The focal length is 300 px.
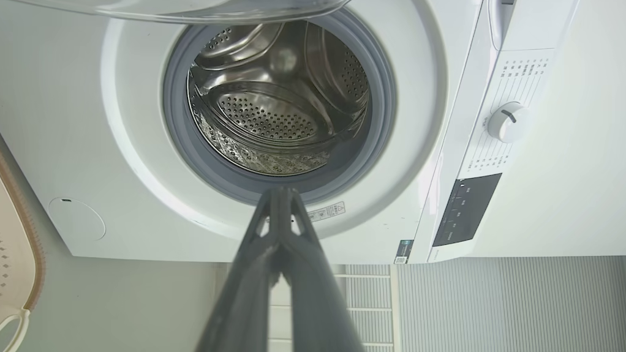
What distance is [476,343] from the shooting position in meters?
1.847

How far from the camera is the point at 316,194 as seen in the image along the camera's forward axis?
0.542m

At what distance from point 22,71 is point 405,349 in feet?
6.965

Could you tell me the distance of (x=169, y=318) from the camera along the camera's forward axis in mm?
1152

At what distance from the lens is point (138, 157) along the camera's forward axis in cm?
48.2

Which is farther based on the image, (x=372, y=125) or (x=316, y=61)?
(x=316, y=61)

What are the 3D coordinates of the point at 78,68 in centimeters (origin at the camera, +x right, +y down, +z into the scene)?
(-32.5, -15.0, 38.8)

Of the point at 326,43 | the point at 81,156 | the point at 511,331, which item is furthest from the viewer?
the point at 511,331

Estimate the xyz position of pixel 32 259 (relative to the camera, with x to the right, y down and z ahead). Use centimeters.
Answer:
(-39.7, 11.9, 38.5)

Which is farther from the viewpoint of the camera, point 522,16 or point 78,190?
point 78,190

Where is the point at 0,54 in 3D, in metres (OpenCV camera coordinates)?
(-0.438, -0.172, 0.372)

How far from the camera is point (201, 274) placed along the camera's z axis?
1.516 m

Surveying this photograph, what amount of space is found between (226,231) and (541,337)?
84.42 inches

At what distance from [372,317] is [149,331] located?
1.332 metres

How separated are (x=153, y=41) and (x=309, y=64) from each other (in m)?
0.447

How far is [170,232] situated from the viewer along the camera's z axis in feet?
1.838

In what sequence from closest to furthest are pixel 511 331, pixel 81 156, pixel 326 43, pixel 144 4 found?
1. pixel 144 4
2. pixel 81 156
3. pixel 326 43
4. pixel 511 331

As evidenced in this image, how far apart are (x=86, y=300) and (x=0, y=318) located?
1.274 feet

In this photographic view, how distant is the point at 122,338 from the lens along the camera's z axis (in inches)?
32.75

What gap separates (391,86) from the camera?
1.444 feet

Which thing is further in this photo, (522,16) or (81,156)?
(81,156)

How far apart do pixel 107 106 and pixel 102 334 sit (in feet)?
2.197

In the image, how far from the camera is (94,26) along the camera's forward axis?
361mm
